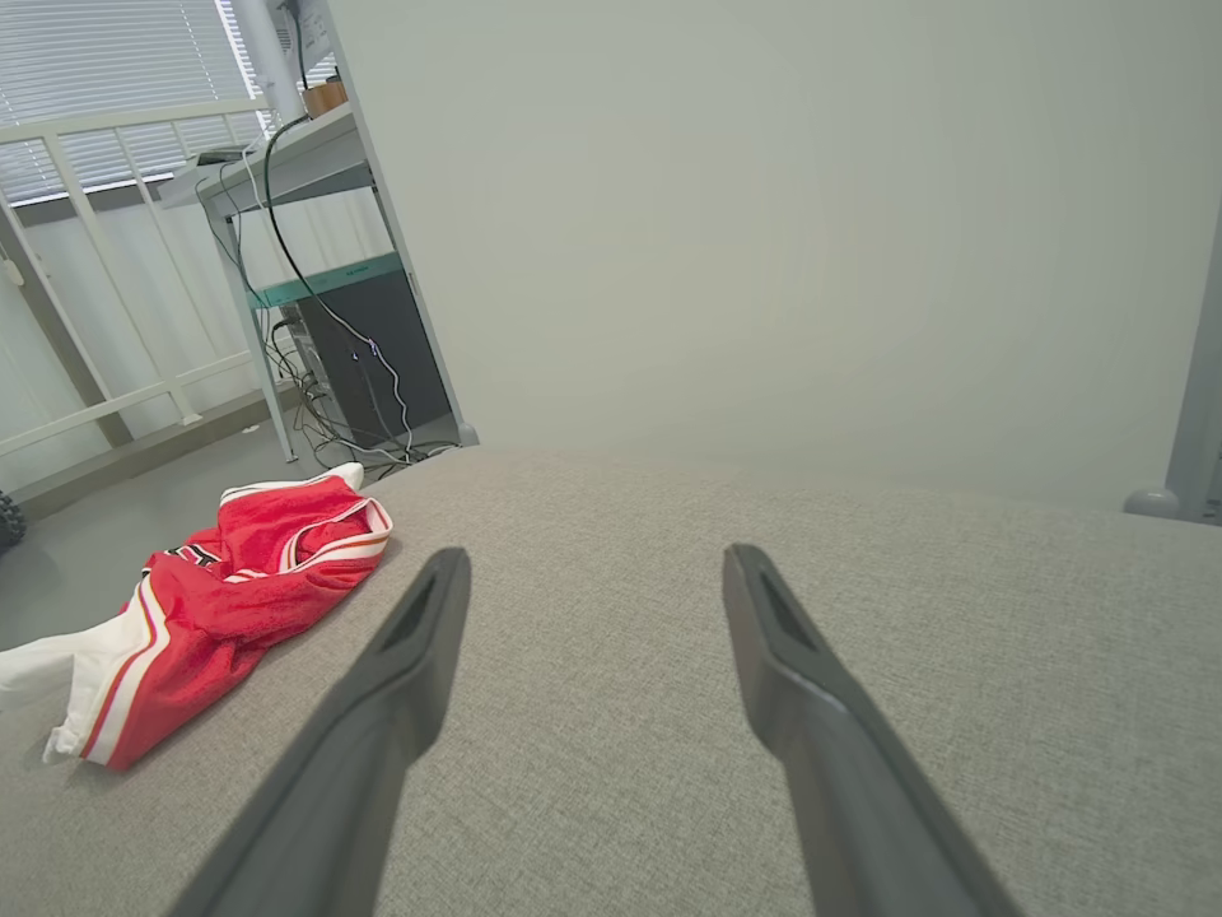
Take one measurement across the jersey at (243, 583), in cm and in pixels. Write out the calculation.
True size ≈ 20.8 cm
Endpoints: (66, 705), (369, 497)
Apparent size = sqrt((369 - 66)^2 + (705 - 497)^2) = 368 px
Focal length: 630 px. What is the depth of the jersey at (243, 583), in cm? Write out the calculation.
Depth = focal length * true size / apparent size = 630 * 20.8 / 368 = 35.6 cm
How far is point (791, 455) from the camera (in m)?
0.73
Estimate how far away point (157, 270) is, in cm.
199.2
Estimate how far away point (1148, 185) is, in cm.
44.6
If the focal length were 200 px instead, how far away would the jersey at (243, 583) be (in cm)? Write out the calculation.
Depth = focal length * true size / apparent size = 200 * 20.8 / 368 = 11.3 cm
